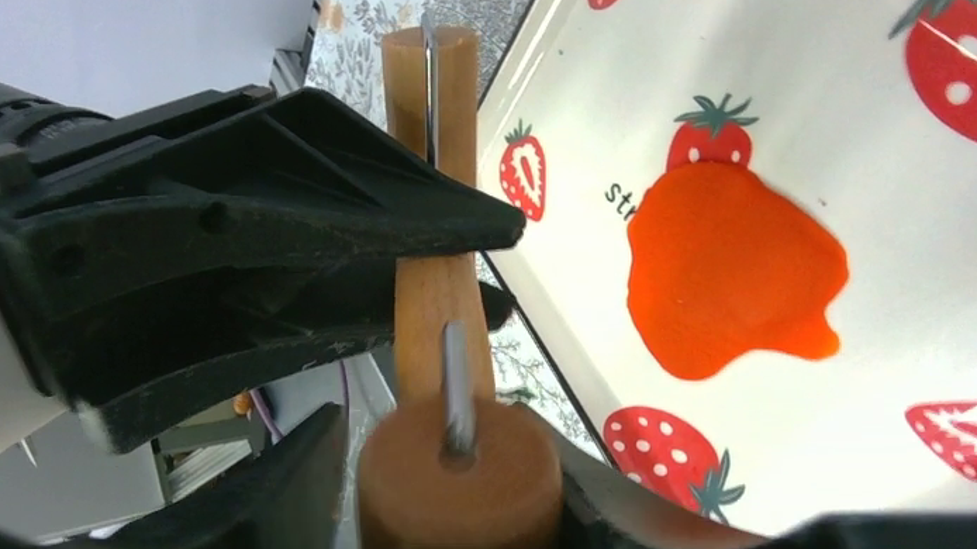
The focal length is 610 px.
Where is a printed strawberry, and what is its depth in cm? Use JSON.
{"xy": [660, 449], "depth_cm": 35.0}
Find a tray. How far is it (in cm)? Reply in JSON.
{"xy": [838, 92], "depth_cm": 25.5}
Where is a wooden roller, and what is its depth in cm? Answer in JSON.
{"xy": [458, 475], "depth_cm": 8.7}
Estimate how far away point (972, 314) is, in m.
0.23
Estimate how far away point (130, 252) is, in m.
0.14
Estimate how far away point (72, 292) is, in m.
0.13
